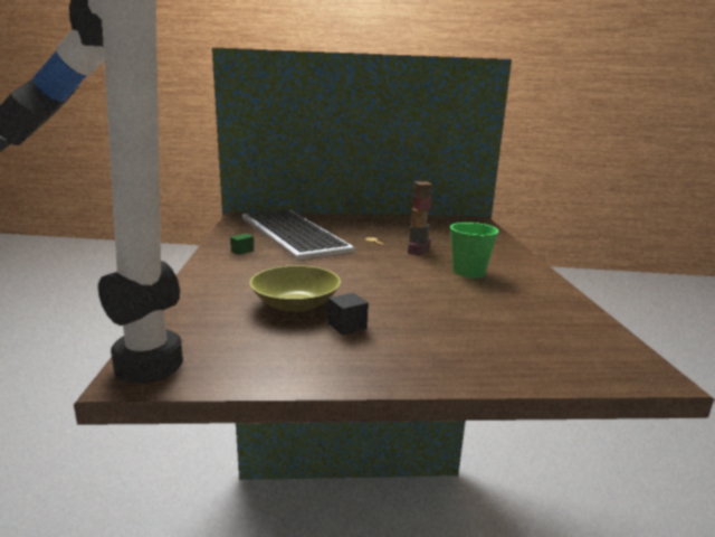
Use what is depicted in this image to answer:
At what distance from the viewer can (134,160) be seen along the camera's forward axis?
486mm

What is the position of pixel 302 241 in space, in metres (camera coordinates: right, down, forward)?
(-0.118, -0.058, 1.055)

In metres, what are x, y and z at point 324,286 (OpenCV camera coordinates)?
(-0.054, 0.030, 0.817)

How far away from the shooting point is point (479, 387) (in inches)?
23.02

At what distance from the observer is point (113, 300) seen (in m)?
0.544

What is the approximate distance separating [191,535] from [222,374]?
1121 millimetres

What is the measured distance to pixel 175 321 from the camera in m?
0.720

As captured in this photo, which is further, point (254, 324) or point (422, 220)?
point (422, 220)

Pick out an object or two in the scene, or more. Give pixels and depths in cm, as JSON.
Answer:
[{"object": "bowl", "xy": [295, 286], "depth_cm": 83.2}, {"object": "cup", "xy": [472, 248], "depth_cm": 90.0}, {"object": "cube", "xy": [348, 313], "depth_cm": 68.9}, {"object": "block", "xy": [241, 244], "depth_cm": 100.6}]

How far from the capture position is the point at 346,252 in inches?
40.71

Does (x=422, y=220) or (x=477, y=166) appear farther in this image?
(x=477, y=166)

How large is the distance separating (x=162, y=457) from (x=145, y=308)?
142.1 centimetres

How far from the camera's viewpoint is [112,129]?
476 millimetres

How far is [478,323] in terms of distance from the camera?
0.745 m

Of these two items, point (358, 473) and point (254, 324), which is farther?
point (358, 473)

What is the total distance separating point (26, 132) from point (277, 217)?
0.670m

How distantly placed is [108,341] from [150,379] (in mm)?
2192

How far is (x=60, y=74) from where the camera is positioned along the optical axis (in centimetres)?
61.5
